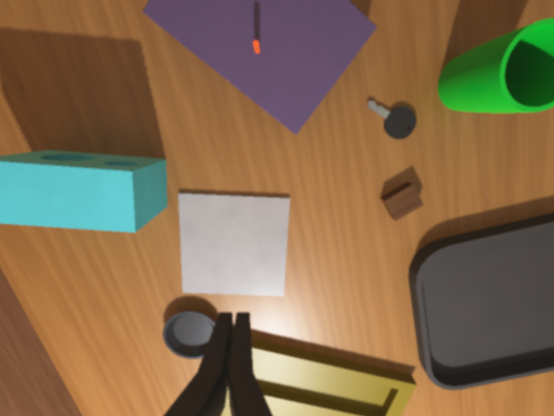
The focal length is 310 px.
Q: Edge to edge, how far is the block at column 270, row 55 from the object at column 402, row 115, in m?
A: 0.03
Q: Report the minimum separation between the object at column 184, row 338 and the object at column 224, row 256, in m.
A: 0.02
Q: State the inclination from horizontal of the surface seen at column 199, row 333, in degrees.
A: 0
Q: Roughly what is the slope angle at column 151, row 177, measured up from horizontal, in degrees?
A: 90
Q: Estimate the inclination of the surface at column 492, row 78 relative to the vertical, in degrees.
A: 0
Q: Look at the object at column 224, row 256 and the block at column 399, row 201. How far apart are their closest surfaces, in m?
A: 0.09
